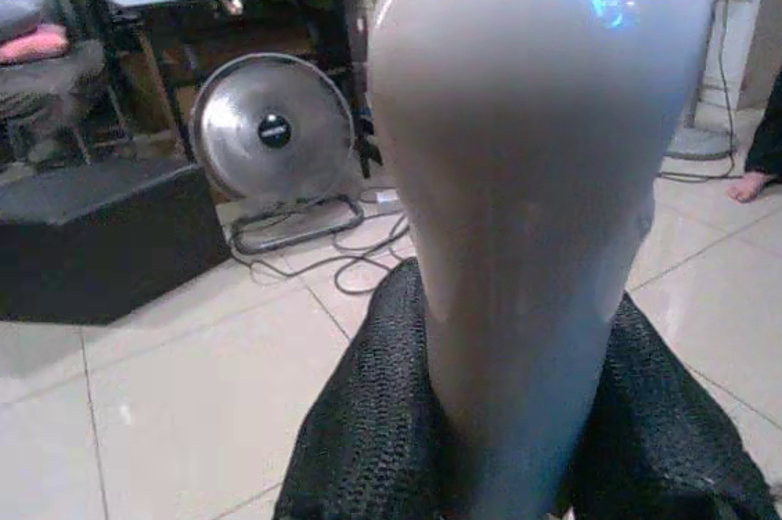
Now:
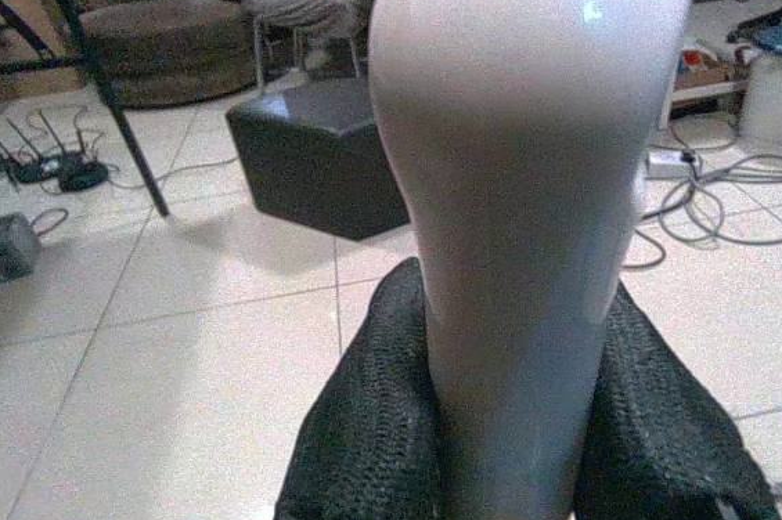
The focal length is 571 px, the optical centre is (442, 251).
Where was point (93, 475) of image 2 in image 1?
out of view
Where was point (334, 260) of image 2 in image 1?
[82, 348]
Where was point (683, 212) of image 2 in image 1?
[406, 239]
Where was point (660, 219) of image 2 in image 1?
[390, 247]
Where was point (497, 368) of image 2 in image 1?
on the gripper
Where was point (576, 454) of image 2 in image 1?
on the gripper
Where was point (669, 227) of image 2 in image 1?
[396, 253]
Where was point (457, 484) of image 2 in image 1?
on the gripper
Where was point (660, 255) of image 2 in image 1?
hidden
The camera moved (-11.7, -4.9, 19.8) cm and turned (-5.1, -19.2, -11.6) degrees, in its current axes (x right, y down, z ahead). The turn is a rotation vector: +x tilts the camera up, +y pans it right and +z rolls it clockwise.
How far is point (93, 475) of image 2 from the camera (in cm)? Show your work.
In image 1: out of view, so can't triangulate
Depth by eye ≈ 88.1 cm
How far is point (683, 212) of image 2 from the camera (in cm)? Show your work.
In image 1: (406, 239)
Lens distortion: small
Without the rotation = (406, 239) rotated by (5.1, 19.2, 11.6) degrees = (609, 199)
Parallax in x = 609 - 683 = -74 px
Pixels from centre = 609 - 442 = 167 px
Depth = (focal length * move right - pixels from centre * move ahead) / parallax = (571 * (-11.7) - 167 * 19.8) / (-74) = (-6680.7 - 3306.6) / (-74) = -9987.3 / (-74) = 135.0 cm
